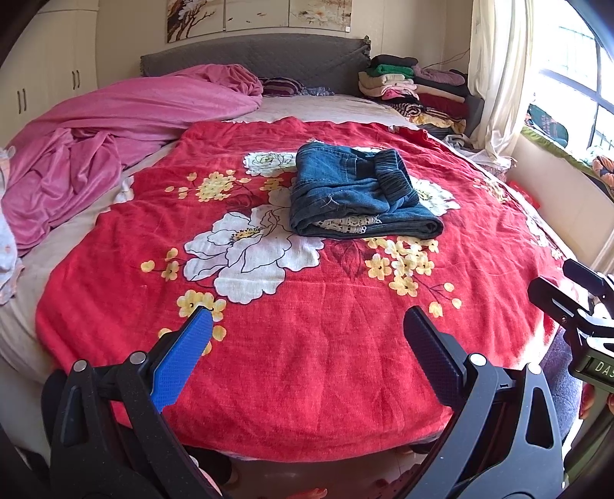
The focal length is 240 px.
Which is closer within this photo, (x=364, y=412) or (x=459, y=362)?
(x=459, y=362)

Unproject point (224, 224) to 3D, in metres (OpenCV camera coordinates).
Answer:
(-0.100, -0.025, 0.274)

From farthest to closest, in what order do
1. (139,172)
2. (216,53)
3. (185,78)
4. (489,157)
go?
(216,53), (489,157), (185,78), (139,172)

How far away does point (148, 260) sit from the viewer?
0.728ft

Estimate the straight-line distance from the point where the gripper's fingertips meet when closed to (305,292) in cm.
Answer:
7.7

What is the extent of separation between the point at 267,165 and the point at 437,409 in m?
0.424

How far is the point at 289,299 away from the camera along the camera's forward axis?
0.201 m

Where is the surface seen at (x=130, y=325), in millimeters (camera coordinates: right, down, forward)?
(-165, 76, 167)

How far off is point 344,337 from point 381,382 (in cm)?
4.9

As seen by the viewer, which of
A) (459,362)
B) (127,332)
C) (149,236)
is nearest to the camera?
(459,362)

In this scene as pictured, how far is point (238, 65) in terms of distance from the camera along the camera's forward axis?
1.127 m

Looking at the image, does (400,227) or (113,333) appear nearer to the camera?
(113,333)

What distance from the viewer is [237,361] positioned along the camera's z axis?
0.162 metres

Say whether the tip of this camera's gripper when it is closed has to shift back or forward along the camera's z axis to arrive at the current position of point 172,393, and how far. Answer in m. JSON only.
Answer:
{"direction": "back", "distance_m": 0.066}

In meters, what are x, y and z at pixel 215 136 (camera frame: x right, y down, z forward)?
(-0.258, -0.308, 0.587)

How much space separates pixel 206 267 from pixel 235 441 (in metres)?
0.163

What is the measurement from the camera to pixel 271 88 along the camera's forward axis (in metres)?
1.525

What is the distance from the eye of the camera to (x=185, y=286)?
7.99 inches

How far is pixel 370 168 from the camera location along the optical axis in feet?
1.001

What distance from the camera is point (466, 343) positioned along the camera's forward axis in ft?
0.565

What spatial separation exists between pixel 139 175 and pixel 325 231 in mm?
366

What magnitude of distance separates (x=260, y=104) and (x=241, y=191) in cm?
105.2

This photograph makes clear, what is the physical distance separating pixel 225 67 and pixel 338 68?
3.817 ft

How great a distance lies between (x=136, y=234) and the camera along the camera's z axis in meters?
0.252

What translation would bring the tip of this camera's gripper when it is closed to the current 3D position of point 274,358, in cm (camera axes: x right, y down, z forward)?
(-2.4, 5.2, 3.5)

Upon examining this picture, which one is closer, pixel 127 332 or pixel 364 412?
pixel 364 412

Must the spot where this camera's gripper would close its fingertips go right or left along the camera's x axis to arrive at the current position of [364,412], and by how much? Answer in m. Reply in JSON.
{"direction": "right", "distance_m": 0.044}
